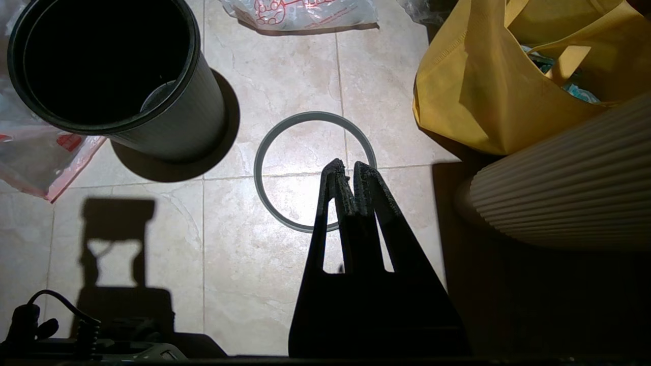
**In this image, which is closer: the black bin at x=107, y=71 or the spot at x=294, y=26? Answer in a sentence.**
For the black bin at x=107, y=71 versus the spot at x=294, y=26, closer to the camera is the black bin at x=107, y=71.

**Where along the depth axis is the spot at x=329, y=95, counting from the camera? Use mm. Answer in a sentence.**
The distance between the lens and the spot at x=329, y=95 is 721 mm.

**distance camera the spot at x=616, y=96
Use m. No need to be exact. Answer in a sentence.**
The camera sees the spot at x=616, y=96 at a depth of 0.50 m.

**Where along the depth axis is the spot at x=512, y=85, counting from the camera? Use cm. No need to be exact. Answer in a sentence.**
The range from the camera to the spot at x=512, y=85 is 44 cm.

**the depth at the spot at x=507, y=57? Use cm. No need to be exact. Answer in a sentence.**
The camera sees the spot at x=507, y=57 at a depth of 42 cm.

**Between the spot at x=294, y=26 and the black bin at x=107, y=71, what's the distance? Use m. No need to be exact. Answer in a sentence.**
Between the spot at x=294, y=26 and the black bin at x=107, y=71, the distance is 0.38 m.

